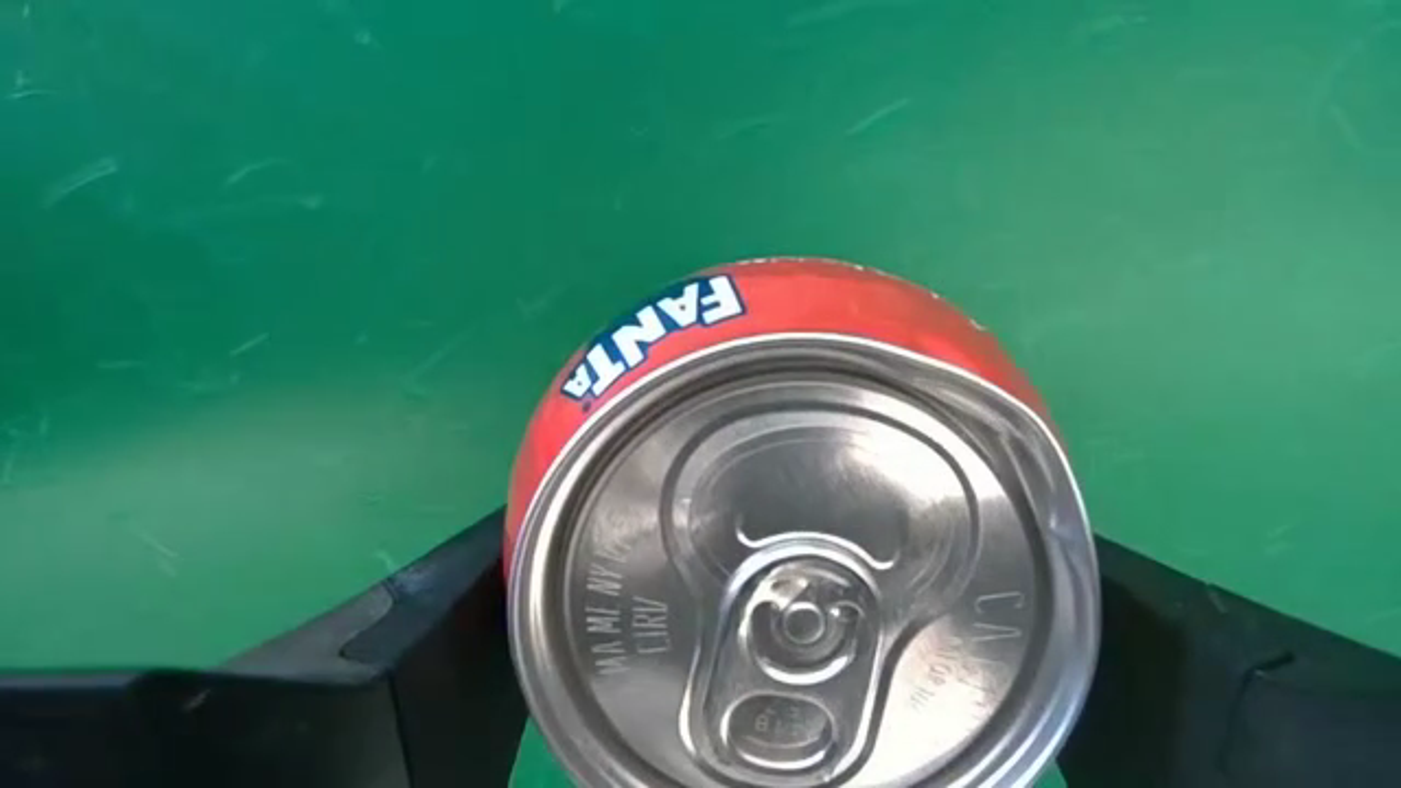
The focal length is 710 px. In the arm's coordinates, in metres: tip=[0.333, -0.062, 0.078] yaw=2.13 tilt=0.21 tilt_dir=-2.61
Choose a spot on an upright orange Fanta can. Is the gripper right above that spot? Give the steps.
Upright orange Fanta can: pixel (800, 557)
Spot straight below the gripper: (772, 524)
Offset right in the picture ≈ -0.001 m
Offset up in the picture ≈ 0.010 m, ignoring height (the point only appears below the landing spot because of the viewpoint)
Picture right, in the arm's axes = (cos(yaw), sin(yaw)) = (cos(2.13), sin(2.13)) = (-0.531, 0.848)
Picture up, in the arm's axes = (-sin(yaw), cos(yaw)) = (-0.848, -0.531)
Move = offset right × picture right + offset up × picture up = -0.001 × (-0.531, 0.848) + 0.010 × (-0.848, -0.531) = (-0.008, -0.006) m
Goal = tip + move = (0.333, -0.062) + (-0.008, -0.006) = (0.325, -0.068) m
Distance to move = √((-0.008)² + (-0.006)²) = 0.010 m
Lined up (within 0.02 m)? 0.010 < 0.02, so yes
